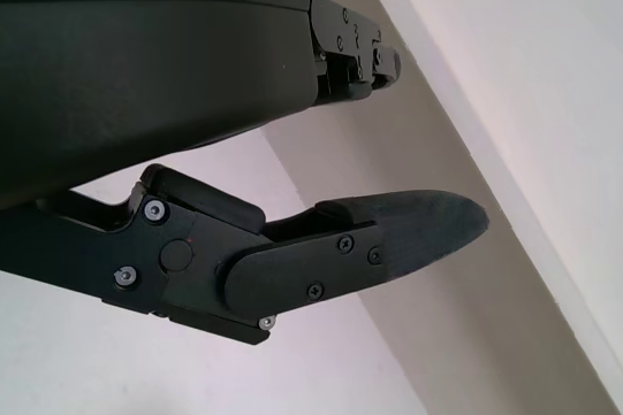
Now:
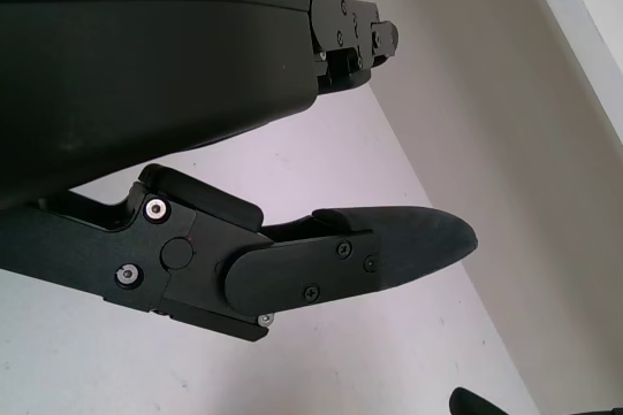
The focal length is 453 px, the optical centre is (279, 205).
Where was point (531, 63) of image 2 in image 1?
[408, 112]
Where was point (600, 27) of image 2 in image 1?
[460, 81]
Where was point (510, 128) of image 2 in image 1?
[396, 170]
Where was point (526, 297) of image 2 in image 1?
[423, 324]
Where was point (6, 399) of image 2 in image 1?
out of view
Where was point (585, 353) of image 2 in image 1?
[477, 371]
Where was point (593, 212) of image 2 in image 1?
[472, 242]
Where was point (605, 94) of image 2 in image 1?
[470, 140]
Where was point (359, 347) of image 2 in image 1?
[255, 401]
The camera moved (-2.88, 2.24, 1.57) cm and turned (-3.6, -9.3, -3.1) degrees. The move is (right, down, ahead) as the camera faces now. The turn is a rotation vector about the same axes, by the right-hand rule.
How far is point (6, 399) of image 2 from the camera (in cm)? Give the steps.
Same point in image 1: out of view, so can't triangulate
Depth by eye ≈ 15.6 cm
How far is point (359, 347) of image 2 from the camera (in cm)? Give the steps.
Same point in image 1: (255, 401)
Lens distortion: small
Without the rotation = (255, 401) rotated by (3.6, 9.3, 3.1) degrees = (319, 369)
Shift in x = 319 − 359 = -40 px
Pixels from centre = 319 − 279 = 40 px
Depth = (focal length × move right − pixels from centre × move ahead) ÷ shift = (453 × (-2.88) − 40 × 1.57) ÷ (-40) = (-1304.64 − 62.8) ÷ (-40) = -1367.44 ÷ (-40) = 34.2 cm
